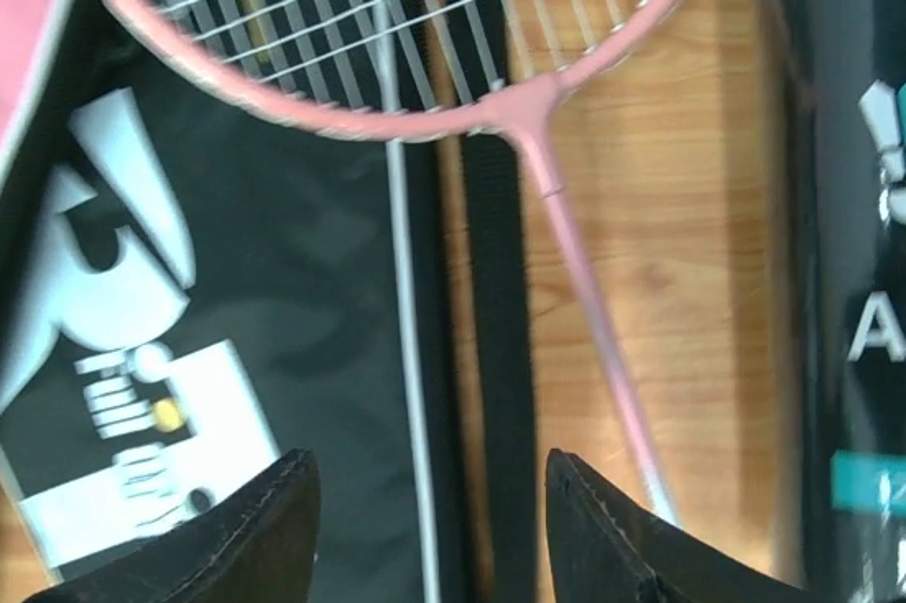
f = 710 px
Starting at the black strap @ (489, 158) and applying the offset to the pink racket @ (291, 55) twice, on which side of the pink racket @ (291, 55) do you land, right or left? Answer: left
Suppose the photo is turned upside down. Does the pink racket @ (291, 55) end up nearer the bottom than the black strap @ (489, 158)? Answer: yes
After a left-right flip of the picture, where would the pink racket @ (291, 55) sit relative to the black strap @ (489, 158): left or right? Answer: right
